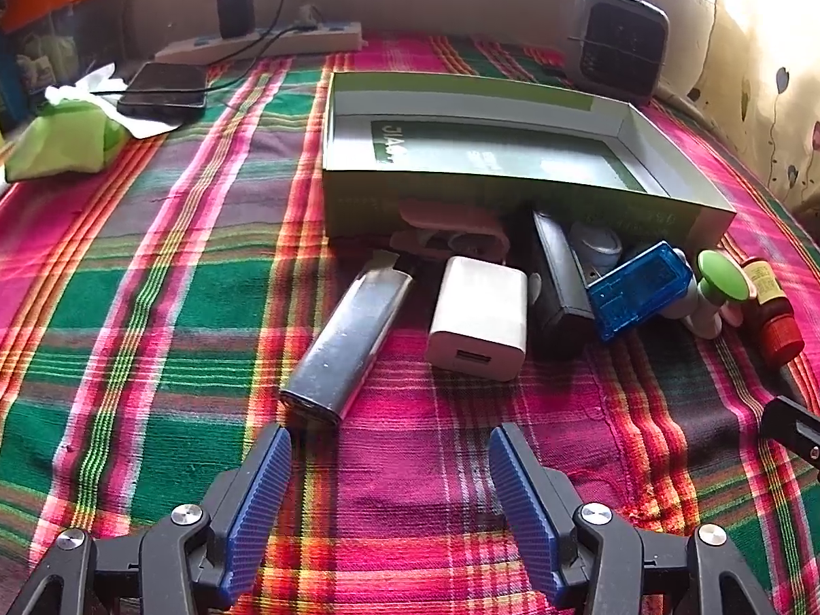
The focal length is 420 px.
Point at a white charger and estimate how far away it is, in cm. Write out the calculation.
Position in the image: (479, 317)
Edges: (434, 309), (526, 329)
Size in the image = sqrt((526 - 434)^2 + (329 - 309)^2) = 94 px
Physical size: about 3.2 cm
Depth = focal length * physical size / size in the image = 420 * 3.2 / 94 = 14.3 cm
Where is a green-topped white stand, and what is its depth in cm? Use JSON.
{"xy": [721, 284], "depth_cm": 14.6}
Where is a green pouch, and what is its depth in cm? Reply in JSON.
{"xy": [69, 141], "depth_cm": 20.6}
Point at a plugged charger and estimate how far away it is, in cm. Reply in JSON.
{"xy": [236, 11], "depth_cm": 37.4}
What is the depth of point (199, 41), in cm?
39.8
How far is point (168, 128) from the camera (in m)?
0.261
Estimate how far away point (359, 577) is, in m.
0.102
